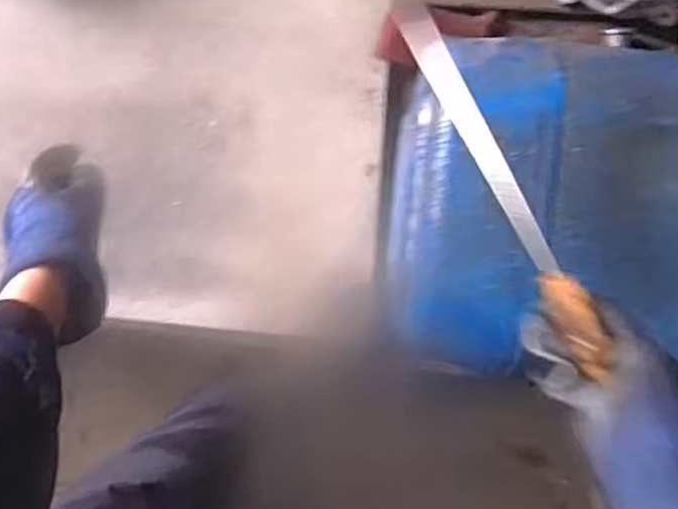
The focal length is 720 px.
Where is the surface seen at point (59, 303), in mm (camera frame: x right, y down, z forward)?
(-195, 33, 489)

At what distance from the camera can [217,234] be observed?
31.72 inches

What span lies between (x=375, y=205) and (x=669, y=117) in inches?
11.78

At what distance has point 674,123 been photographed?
0.589 meters

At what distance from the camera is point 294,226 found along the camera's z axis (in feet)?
2.631

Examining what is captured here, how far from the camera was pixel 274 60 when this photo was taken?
79.1 cm

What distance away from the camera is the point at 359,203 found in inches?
31.16

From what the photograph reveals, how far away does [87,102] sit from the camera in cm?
78.6

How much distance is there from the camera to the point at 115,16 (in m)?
0.774

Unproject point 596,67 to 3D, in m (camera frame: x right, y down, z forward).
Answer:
(0.203, -0.153, 0.594)

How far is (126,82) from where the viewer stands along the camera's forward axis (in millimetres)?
786

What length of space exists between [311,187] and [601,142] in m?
0.311

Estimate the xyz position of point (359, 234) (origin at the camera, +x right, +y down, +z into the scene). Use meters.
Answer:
(0.019, -0.026, 0.795)

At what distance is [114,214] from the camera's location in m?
0.795
